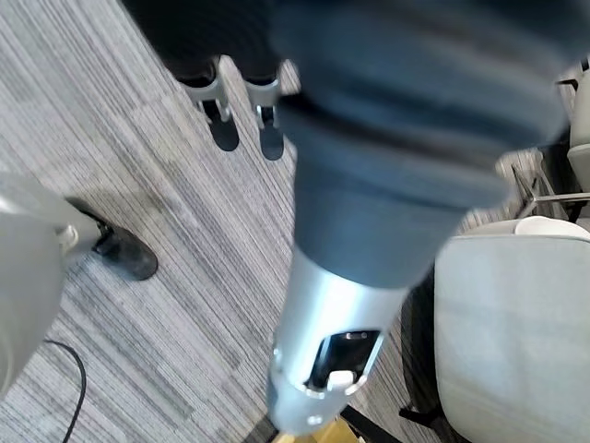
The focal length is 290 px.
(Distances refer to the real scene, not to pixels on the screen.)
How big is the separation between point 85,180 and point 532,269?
0.937 metres

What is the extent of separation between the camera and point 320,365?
0.104 metres

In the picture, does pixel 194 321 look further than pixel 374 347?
Yes

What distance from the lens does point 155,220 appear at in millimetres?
569

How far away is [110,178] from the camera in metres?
0.528

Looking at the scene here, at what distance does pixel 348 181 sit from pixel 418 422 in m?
1.169

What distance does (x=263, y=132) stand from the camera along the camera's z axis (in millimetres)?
185

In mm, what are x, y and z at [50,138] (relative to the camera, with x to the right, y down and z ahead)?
(-420, -166, 482)

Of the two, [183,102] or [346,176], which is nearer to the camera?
[346,176]

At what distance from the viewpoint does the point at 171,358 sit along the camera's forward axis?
0.596 meters

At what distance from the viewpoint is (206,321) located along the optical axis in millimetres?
628

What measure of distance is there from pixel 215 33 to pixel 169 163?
1.808 ft

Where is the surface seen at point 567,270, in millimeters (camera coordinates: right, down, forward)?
(565, 70, 613)

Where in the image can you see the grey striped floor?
[139,185]

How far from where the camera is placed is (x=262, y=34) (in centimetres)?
8.6

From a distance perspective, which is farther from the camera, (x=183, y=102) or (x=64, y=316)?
(x=183, y=102)

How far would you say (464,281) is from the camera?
77.9cm

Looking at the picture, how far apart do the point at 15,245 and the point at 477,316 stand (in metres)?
0.877
